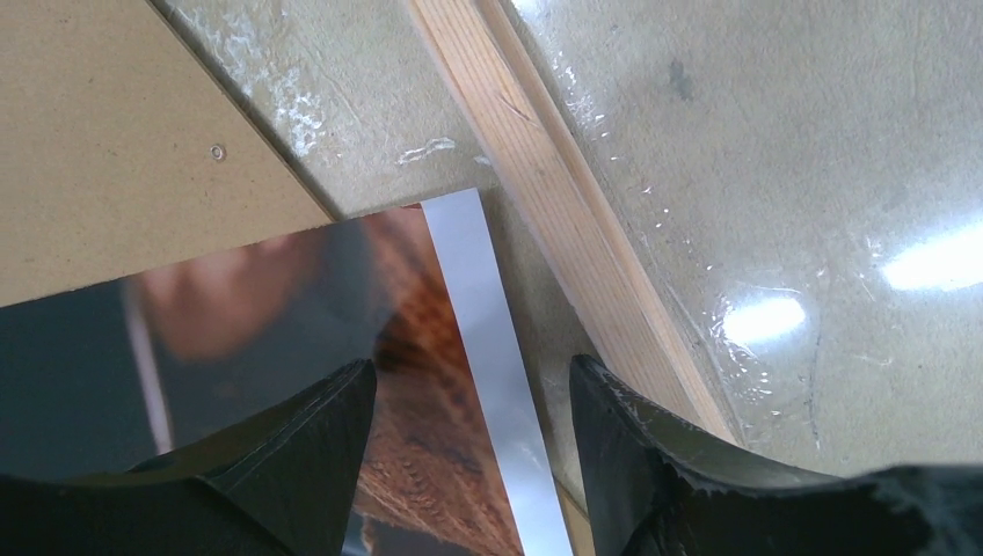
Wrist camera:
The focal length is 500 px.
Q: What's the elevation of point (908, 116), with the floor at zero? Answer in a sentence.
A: Measured up from the floor, point (908, 116) is at 0.0 in.
